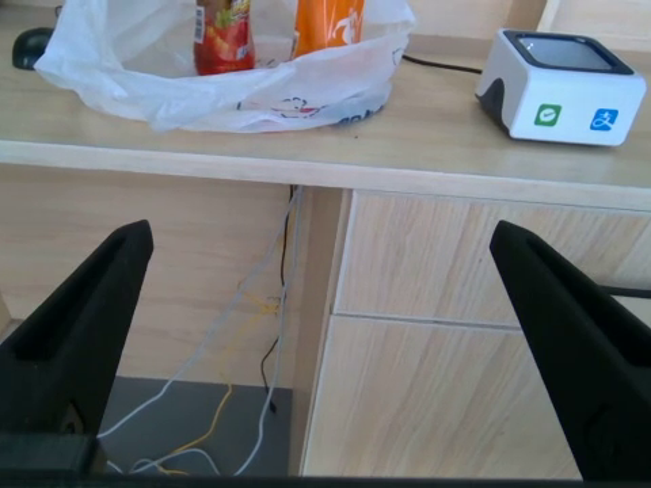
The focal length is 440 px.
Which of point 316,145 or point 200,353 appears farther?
point 200,353

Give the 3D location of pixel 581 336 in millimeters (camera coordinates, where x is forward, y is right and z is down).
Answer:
(95, 52, 19)

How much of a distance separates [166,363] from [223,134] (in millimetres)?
1025

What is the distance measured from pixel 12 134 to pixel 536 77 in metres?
0.409

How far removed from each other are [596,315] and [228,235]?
88.1cm

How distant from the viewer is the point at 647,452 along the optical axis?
0.076 m

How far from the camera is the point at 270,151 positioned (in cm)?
33.6

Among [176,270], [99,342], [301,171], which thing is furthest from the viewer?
[176,270]

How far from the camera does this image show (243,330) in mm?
1114

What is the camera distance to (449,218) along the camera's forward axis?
14.18 inches

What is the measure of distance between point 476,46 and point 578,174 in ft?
1.415

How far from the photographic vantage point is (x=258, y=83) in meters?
0.322

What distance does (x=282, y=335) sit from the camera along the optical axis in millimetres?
1115

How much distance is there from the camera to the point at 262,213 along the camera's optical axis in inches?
35.69

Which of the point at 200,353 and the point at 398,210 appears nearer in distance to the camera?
the point at 398,210

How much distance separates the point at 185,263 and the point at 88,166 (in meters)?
0.691

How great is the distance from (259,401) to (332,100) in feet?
3.318

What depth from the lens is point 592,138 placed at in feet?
1.291

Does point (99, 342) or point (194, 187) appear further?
point (194, 187)

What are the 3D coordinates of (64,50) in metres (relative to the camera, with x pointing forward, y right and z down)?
(0.280, -0.167, -0.124)

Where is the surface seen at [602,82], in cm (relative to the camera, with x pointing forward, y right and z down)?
(37.5, 22.0, -12.9)

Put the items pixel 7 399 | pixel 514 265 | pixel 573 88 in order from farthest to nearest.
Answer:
pixel 573 88 → pixel 514 265 → pixel 7 399

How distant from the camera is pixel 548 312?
107mm
